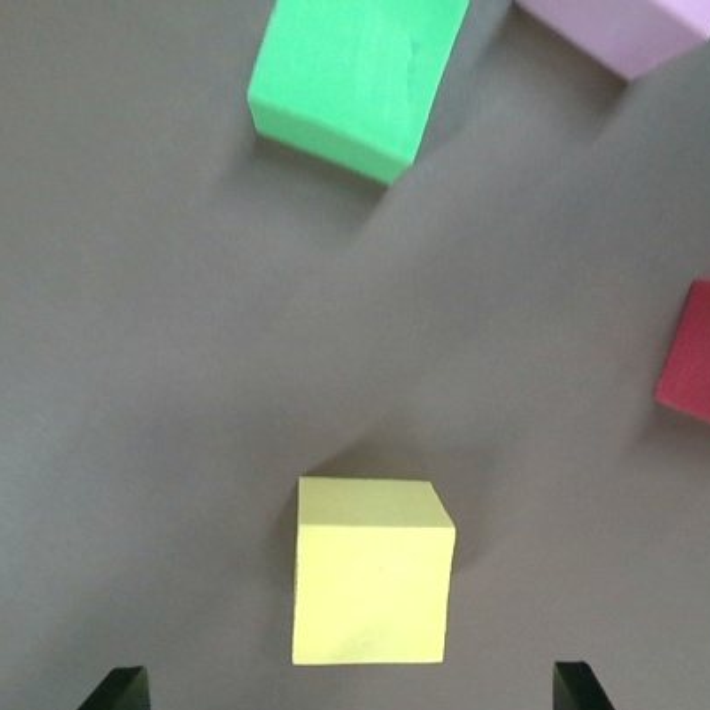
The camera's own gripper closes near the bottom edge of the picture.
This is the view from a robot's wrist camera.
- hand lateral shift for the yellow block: 0.2 cm right
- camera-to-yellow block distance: 26.7 cm
